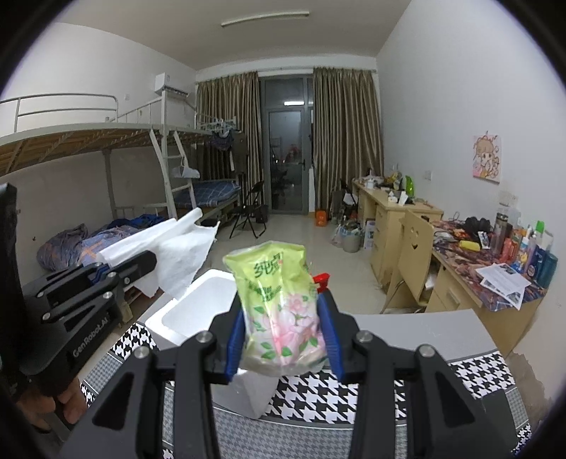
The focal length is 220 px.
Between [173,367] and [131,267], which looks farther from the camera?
[131,267]

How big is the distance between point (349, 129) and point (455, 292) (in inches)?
129.43

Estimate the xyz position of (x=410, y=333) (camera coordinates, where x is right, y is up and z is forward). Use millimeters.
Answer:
(292, -215, 405)

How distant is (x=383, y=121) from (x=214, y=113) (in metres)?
3.00

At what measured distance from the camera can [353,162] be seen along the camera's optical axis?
3.37 metres

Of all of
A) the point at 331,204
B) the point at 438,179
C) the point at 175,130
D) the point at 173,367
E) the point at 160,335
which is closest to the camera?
the point at 173,367

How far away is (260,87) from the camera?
3193 millimetres

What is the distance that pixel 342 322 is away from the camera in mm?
89

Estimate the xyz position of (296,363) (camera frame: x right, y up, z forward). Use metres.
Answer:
(0.006, -0.060, 0.094)

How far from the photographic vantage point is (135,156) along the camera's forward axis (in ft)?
7.28

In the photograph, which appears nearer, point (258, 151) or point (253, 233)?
point (253, 233)

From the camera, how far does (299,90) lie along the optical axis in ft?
10.47

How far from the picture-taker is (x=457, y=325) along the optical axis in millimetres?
389

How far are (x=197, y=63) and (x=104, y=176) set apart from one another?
9.189 ft

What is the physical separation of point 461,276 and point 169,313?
0.89 metres

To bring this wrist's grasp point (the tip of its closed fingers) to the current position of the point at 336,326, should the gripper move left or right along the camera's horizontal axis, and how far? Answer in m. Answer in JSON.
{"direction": "right", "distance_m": 0.022}

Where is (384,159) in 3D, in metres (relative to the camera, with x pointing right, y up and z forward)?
(1.671, 1.353, 3.137)

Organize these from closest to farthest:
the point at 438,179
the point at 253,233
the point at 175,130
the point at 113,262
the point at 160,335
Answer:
the point at 113,262, the point at 160,335, the point at 438,179, the point at 175,130, the point at 253,233

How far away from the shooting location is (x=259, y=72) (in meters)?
3.04

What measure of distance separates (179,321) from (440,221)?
156.0 cm

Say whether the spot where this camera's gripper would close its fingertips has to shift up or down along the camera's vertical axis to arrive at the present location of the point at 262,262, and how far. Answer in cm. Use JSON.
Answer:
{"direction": "up", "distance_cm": 2.4}

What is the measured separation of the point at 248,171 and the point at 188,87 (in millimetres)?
2095

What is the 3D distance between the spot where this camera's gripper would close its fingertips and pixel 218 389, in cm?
21.6

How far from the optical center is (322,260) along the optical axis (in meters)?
2.36

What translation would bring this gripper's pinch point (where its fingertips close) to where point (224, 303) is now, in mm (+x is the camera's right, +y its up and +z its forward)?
(-113, -82, 258)

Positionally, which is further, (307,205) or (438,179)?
(307,205)

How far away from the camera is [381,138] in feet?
10.22
